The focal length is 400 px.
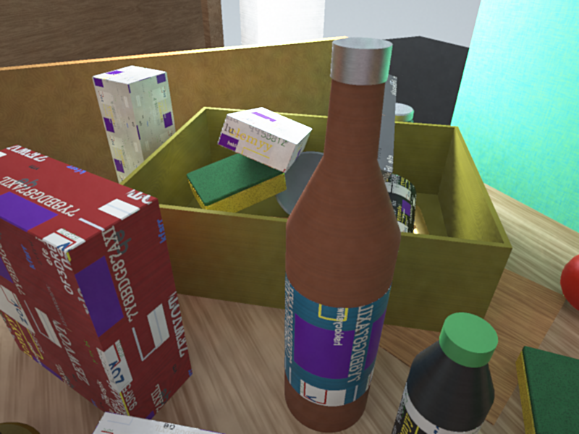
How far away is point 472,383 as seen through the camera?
23.7cm

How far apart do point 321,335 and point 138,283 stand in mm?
133

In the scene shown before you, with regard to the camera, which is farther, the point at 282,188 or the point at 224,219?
the point at 282,188

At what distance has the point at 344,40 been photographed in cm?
20.7

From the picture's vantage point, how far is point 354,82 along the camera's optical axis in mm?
201

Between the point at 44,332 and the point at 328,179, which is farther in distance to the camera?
the point at 44,332

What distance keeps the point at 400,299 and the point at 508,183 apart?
652 millimetres

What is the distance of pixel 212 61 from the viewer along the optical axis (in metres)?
0.826

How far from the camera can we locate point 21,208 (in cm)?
26.1

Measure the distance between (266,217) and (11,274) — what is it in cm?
21.1

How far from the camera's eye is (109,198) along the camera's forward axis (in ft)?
0.896

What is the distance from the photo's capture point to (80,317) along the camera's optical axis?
26.5 cm

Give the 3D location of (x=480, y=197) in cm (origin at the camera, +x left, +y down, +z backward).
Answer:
(-21.1, -2.2, -44.4)

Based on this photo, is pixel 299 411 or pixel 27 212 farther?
pixel 299 411

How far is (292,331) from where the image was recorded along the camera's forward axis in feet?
0.973

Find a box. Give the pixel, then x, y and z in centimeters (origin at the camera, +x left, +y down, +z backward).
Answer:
[134, 114], at (20.2, -13.4, -52.6)

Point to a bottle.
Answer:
(341, 250)

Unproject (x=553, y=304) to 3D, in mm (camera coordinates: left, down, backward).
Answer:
(-305, 102, -464)

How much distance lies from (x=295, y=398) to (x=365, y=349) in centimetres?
8.9
